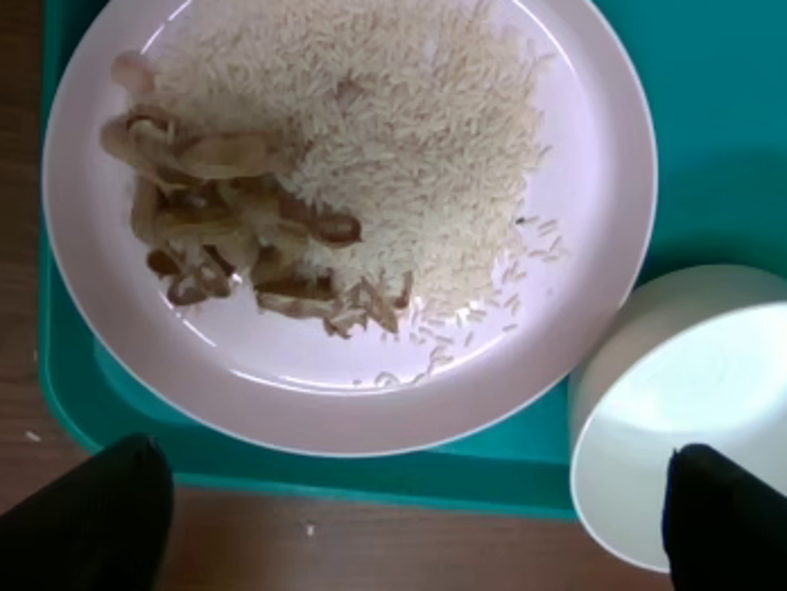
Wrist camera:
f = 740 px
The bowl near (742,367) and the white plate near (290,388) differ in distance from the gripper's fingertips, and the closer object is the white plate.
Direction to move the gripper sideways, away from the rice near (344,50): right.
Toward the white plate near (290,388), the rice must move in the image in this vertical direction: down.
